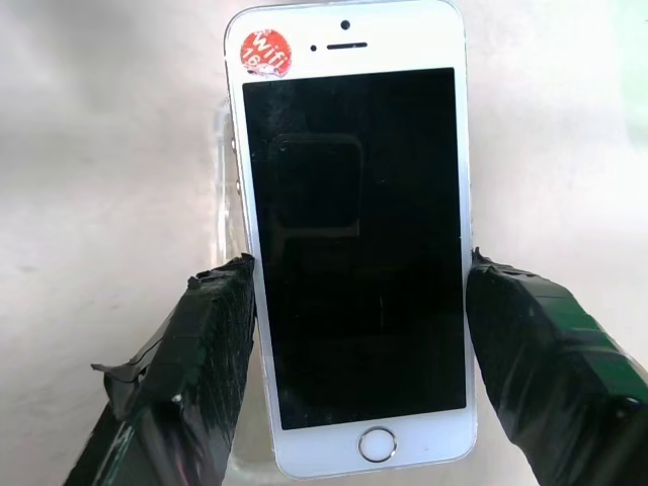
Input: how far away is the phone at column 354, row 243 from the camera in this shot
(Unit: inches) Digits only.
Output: 3.7
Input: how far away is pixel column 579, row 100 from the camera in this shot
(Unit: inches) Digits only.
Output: 5.8
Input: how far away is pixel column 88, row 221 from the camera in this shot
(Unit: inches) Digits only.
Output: 4.7
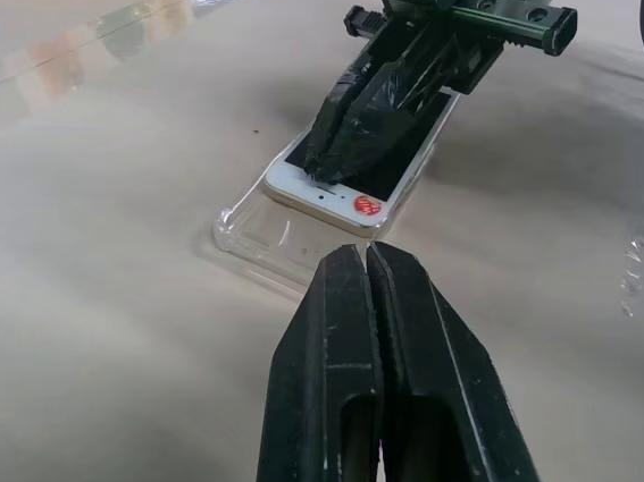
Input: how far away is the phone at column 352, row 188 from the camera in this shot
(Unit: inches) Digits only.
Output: 7.1
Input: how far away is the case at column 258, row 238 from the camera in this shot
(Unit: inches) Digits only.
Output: 6.6
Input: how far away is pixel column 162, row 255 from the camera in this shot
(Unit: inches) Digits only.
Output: 6.2
